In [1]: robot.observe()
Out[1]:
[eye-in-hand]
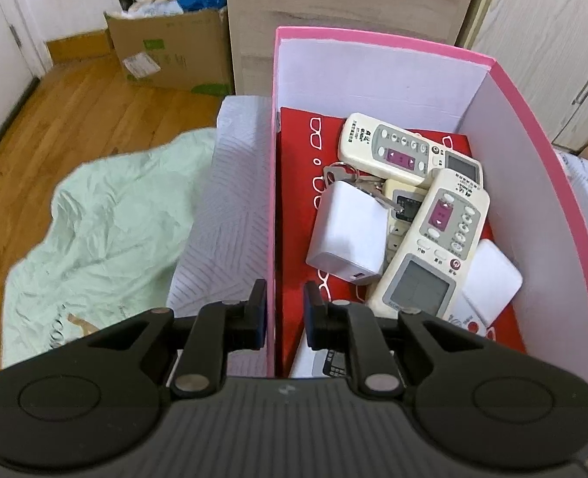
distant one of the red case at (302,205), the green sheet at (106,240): The green sheet.
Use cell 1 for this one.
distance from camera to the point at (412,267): 201 mm.
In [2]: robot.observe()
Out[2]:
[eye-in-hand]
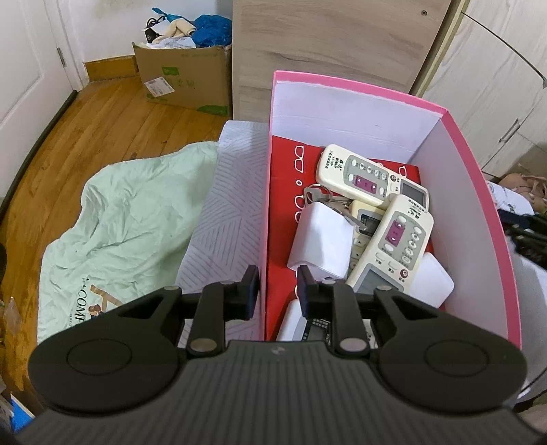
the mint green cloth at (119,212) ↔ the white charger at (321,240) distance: 571 mm.
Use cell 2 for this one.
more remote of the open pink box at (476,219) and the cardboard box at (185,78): The cardboard box.
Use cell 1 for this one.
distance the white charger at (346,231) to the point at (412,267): 49 mm.
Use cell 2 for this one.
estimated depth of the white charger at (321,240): 203 mm.
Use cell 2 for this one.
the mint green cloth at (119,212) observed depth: 566 mm.
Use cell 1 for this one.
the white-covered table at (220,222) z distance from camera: 255 mm.
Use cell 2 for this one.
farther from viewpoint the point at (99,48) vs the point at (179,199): The point at (99,48).
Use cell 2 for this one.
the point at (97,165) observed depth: 681 mm.
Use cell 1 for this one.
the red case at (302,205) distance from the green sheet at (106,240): 510 mm.
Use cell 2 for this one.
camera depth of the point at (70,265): 475 mm.
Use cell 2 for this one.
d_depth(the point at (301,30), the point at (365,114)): 199 mm.
